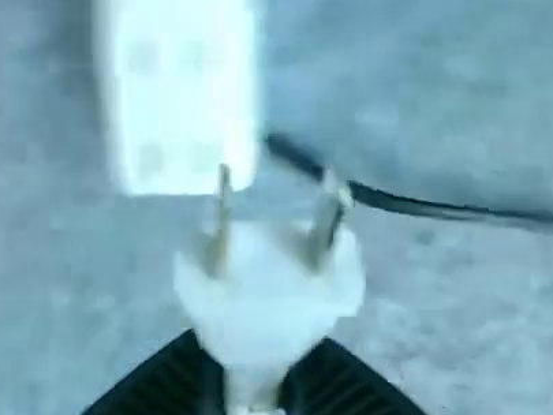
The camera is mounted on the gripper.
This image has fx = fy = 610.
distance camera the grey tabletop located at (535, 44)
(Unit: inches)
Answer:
Approximately 5.2 inches.
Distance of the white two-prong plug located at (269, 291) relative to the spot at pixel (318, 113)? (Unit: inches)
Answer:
Looks like 2.1 inches.
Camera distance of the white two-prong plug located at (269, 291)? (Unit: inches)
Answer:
It's roughly 4.4 inches from the lens.
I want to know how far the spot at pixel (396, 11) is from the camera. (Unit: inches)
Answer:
Estimated at 5.2 inches.
